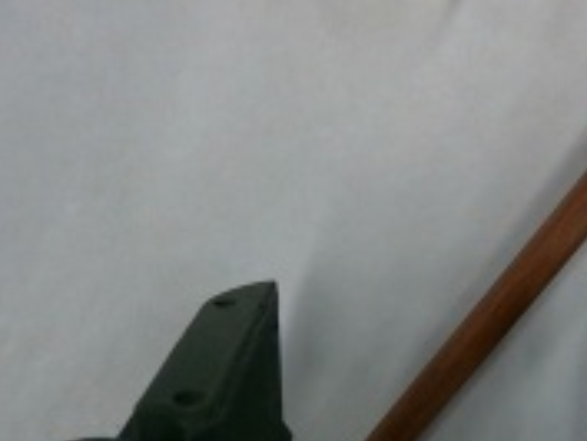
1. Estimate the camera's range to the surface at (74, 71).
Along the camera's viewing axis, the surface at (74, 71) is 0.125 m out.
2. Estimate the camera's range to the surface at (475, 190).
Along the camera's viewing axis, the surface at (475, 190) is 0.118 m out.
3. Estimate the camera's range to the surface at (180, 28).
Along the camera's viewing axis, the surface at (180, 28) is 0.124 m out.
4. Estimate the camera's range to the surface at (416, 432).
Along the camera's viewing axis, the surface at (416, 432) is 0.117 m out.
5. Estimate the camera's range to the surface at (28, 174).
Along the camera's viewing axis, the surface at (28, 174) is 0.125 m out.
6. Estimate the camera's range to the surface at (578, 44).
Along the camera's viewing axis, the surface at (578, 44) is 0.117 m out.
